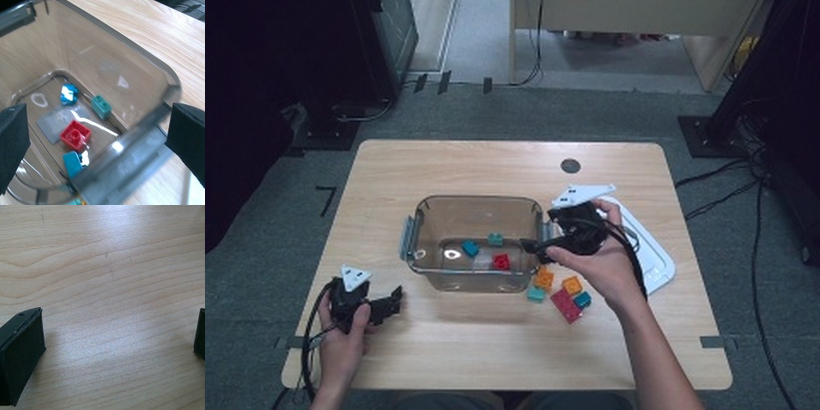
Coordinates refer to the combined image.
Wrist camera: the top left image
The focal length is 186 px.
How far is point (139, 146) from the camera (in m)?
0.160
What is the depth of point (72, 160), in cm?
23.6
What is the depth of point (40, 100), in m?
0.316
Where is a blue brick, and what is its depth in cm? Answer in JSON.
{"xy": [68, 93], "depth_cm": 29.7}
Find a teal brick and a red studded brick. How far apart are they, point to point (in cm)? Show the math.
Teal brick: at (101, 106), depth ≈ 27.8 cm
Red studded brick: at (74, 135), depth ≈ 26.3 cm
Offset across the image ≈ 5.6 cm
Depth offset = 27.8 - 26.3 = 1.5 cm
Total distance = √(offset across the image² + depth offset²) = √(5.6² + 1.5²) = 5.8 cm
